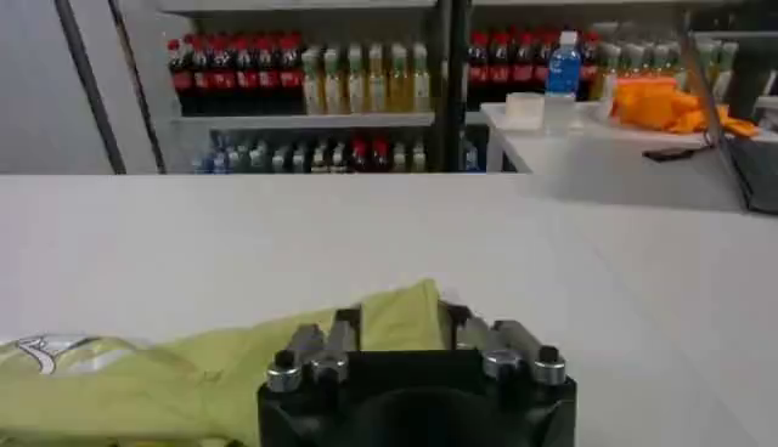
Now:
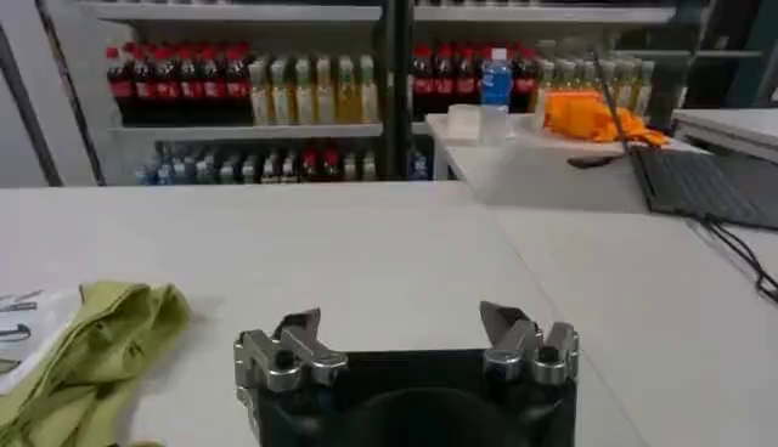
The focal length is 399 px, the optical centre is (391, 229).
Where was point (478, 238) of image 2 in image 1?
[552, 235]
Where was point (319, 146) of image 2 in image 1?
[368, 136]
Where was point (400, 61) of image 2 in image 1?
[455, 48]
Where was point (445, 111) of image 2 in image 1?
[503, 100]
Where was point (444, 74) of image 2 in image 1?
[500, 62]
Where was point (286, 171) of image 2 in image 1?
[336, 161]
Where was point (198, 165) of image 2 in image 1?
[251, 154]
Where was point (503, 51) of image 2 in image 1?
[573, 35]
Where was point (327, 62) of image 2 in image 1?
[379, 51]
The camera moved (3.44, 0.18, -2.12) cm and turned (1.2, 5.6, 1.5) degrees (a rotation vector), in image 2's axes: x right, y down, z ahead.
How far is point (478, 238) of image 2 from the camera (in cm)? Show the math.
Match in image 1: (552, 235)
Lens distortion: small
Without the rotation = (552, 235) rotated by (-1.2, -5.6, -1.5) degrees = (509, 239)
Disparity in x = 509 - 478 = 31 px
Pixels from centre = 509 - 391 = 118 px
Depth = (focal length * move right - pixels from centre * move ahead) / disparity = (399 * 3.44 - 118 * (-2.12)) / 31 = (1372.56 - (-250.16)) / 31 = 1622.72 / 31 = 52.3 cm
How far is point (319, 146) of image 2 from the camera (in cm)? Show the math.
Match in image 1: (368, 136)
Lens distortion: small
Without the rotation = (368, 136) rotated by (-1.2, -5.6, -1.5) degrees = (326, 145)
Disparity in x = 326 - 319 = 7 px, too small to triangulate
Estimated depth ≈ 148.8 cm
